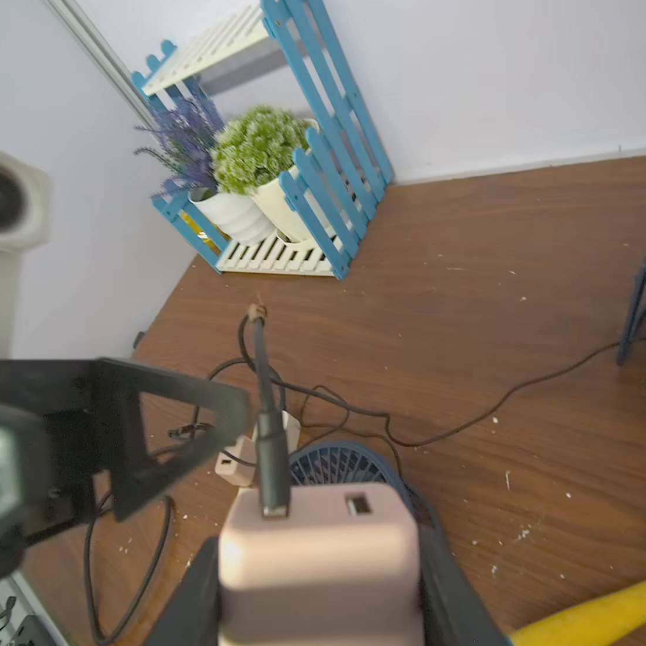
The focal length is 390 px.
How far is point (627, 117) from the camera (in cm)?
43.9
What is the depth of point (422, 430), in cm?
39.4
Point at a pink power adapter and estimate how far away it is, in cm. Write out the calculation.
Location: (322, 581)
Edge pixels: (219, 581), (419, 581)
Span in pixels = 419 − 219 = 200 px
Physical span ≈ 3.8 cm
Depth = focal length × physical span / span in pixels = 390 × 3.8 / 200 = 7.4 cm
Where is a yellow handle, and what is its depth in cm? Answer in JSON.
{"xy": [593, 629], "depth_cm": 24.0}
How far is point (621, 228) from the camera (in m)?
0.401
